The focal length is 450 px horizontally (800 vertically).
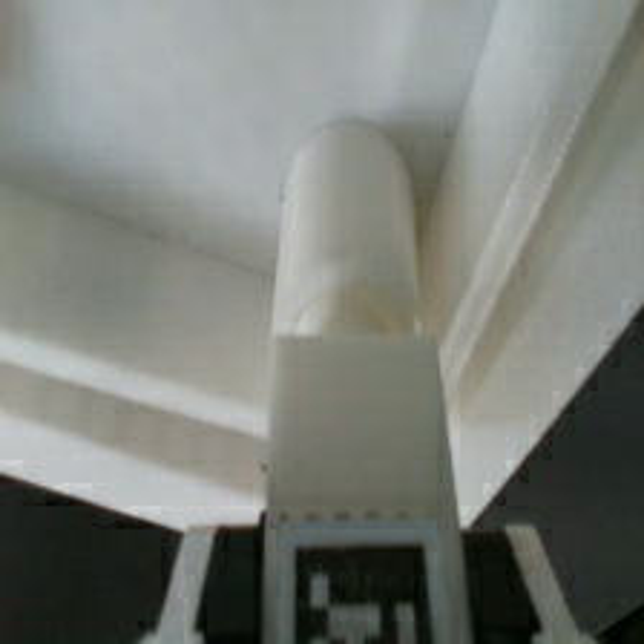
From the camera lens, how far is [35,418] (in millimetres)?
120

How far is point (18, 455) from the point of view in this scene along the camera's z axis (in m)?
0.124

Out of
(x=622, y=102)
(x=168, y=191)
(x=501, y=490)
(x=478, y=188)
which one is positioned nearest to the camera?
(x=622, y=102)

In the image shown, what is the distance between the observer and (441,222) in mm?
111

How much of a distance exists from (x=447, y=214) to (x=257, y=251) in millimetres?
51

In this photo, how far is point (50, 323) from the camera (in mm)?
106

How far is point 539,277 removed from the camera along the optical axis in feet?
0.292

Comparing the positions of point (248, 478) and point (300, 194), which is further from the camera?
point (248, 478)

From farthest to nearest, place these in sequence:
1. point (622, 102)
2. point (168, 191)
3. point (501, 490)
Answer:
1. point (501, 490)
2. point (168, 191)
3. point (622, 102)

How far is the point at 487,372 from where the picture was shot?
0.102m

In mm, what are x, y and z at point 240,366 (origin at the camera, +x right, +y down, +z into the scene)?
(-22, 7, 117)

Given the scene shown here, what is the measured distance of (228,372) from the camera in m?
0.115

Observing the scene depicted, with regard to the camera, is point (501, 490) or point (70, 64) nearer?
point (70, 64)

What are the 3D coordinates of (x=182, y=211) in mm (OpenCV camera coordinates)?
(-38, -16, 120)

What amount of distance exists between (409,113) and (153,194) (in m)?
0.066

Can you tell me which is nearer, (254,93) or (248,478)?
(254,93)

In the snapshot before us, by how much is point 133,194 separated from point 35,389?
0.131 ft

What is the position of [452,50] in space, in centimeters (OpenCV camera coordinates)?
(2.7, -3.2, 9.8)

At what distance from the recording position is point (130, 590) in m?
0.242

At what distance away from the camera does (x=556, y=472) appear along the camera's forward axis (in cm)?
17.4

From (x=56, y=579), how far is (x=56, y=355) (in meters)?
0.171

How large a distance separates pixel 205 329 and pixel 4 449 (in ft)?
0.193
